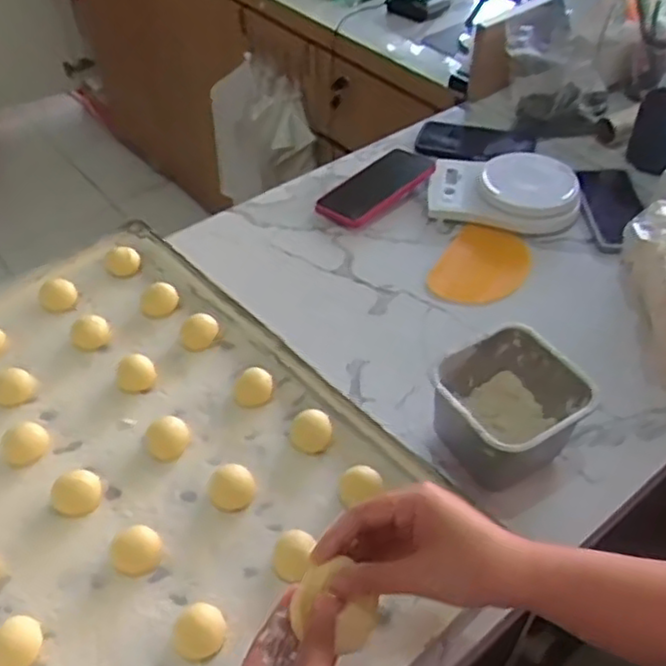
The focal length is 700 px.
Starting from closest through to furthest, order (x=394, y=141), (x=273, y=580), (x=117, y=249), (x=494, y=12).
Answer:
(x=273, y=580) < (x=117, y=249) < (x=394, y=141) < (x=494, y=12)

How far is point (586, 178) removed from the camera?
2.967ft

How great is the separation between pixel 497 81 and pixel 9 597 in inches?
37.42

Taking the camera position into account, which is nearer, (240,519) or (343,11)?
(240,519)

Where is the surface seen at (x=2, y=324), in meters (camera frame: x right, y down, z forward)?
(-0.363, -0.009, 0.765)

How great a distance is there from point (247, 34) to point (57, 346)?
106.7 centimetres

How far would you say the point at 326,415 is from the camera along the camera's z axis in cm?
66.4

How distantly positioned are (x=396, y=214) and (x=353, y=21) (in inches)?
25.42

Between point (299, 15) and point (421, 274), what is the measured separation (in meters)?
0.806

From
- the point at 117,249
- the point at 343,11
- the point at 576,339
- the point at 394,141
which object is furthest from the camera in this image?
the point at 343,11

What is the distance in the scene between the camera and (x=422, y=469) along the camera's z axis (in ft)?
2.076

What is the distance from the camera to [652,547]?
3.764 ft

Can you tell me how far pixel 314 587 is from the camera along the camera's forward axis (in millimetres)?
427

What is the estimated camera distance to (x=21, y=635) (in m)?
0.537

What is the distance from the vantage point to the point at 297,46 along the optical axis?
1444 mm

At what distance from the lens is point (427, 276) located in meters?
0.819

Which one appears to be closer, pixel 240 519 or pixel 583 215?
pixel 240 519

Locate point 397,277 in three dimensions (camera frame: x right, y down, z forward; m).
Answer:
(0.076, -0.065, 0.818)

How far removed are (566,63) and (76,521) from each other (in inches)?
34.03

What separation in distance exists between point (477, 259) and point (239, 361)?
1.029 ft

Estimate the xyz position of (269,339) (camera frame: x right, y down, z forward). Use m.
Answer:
(-0.068, 0.007, 0.750)

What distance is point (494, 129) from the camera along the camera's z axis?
1005mm

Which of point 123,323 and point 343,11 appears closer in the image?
point 123,323
